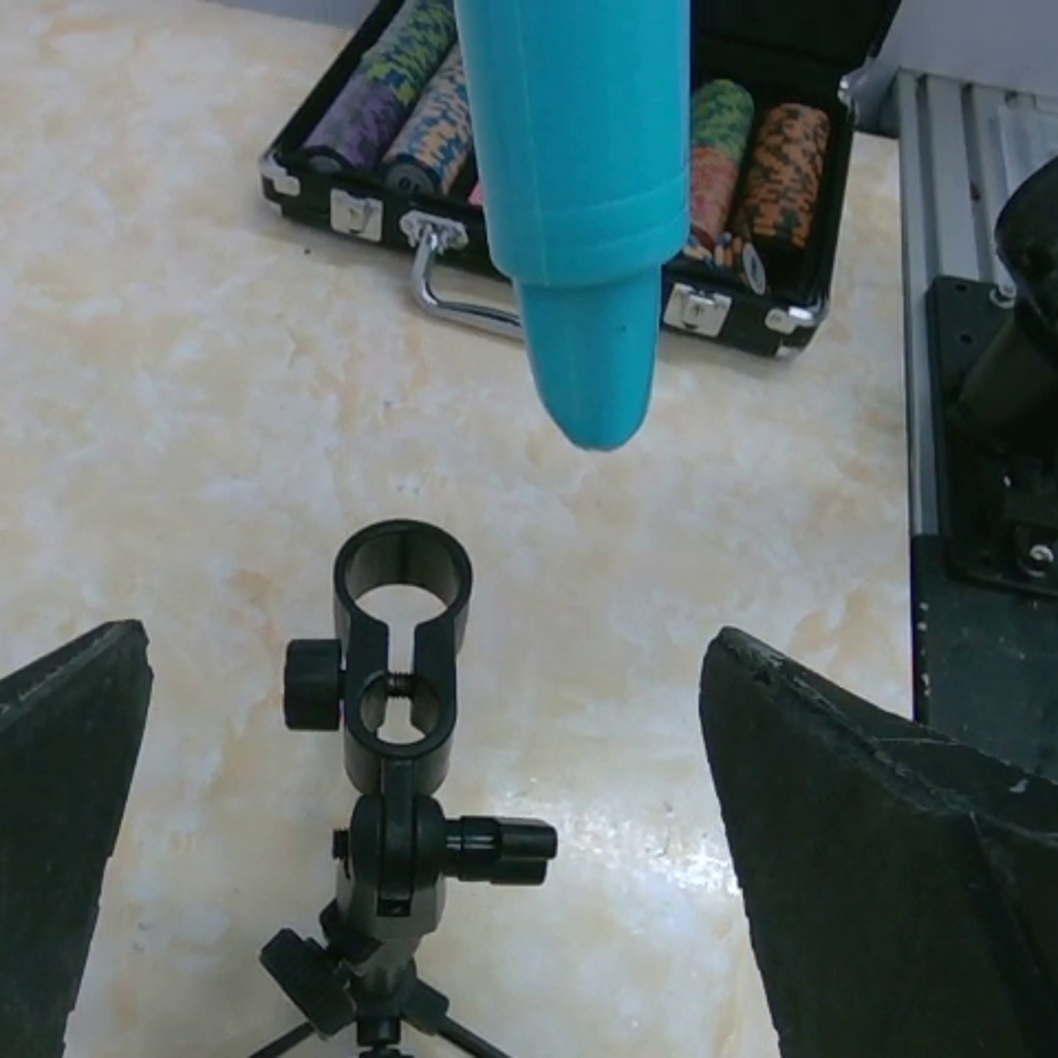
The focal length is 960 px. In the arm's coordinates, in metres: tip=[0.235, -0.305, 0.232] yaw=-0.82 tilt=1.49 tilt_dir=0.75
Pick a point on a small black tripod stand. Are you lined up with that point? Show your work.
Small black tripod stand: pixel (402, 882)
Where the gripper would land if lowered straight down: (411, 746)
Error right in the image ≈ -0.002 m
Error up in the image ≈ -0.021 m
Image right, in the arm's axes = (cos(yaw), sin(yaw)) = (cos(-0.82), sin(-0.82)) = (0.682, -0.731)
Image up, in the arm's axes = (-sin(yaw), cos(yaw)) = (0.731, 0.682)
Move = error right × image right + error up × image up = -0.002 × (0.682, -0.731) + (-0.021) × (0.731, 0.682) = (-0.017, -0.013) m
New position = tip + move = (0.235, -0.305) + (-0.017, -0.013) = (0.218, -0.318) m
Length of the move = √((-0.017)² + (-0.013)²) = 0.021 m
Lined up (within 0.02 m)? 0.021 ≥ 0.02, so no
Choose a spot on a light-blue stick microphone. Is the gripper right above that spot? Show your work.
Light-blue stick microphone: pixel (576, 65)
Where the gripper would land if lowered straight down: (411, 746)
Error right in the image ≈ 0.021 m
Error up in the image ≈ 0.054 m
Image right, in the arm's axes = (cos(yaw), sin(yaw)) = (cos(-0.82), sin(-0.82)) = (0.682, -0.731)
Image up, in the arm's axes = (-sin(yaw), cos(yaw)) = (0.731, 0.682)
Move = error right × image right + error up × image up = 0.021 × (0.682, -0.731) + 0.054 × (0.731, 0.682) = (0.054, 0.021) m
New position = tip + move = (0.235, -0.305) + (0.054, 0.021) = (0.289, -0.284) m
Length of the move = √(0.054² + 0.021²) = 0.058 m
Lined up (within 0.02 m)? 0.058 ≥ 0.02, so no
